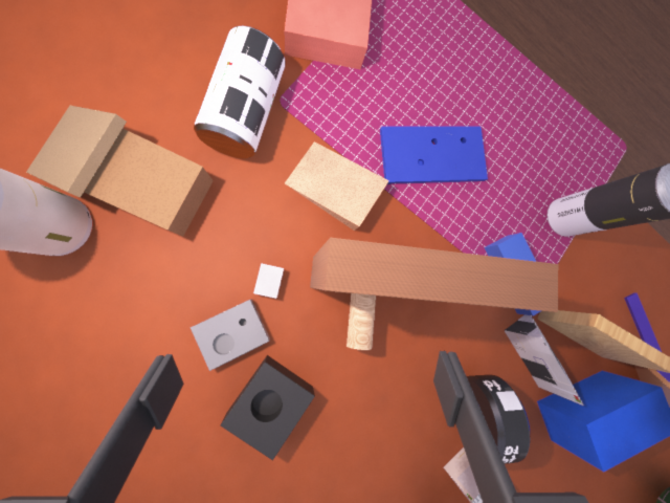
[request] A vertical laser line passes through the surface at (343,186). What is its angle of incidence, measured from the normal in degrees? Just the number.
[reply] 16
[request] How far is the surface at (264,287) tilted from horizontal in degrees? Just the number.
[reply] 0
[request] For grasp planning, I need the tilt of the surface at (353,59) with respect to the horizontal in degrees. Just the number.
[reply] 90
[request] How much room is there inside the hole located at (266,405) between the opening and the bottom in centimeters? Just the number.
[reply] 1.7
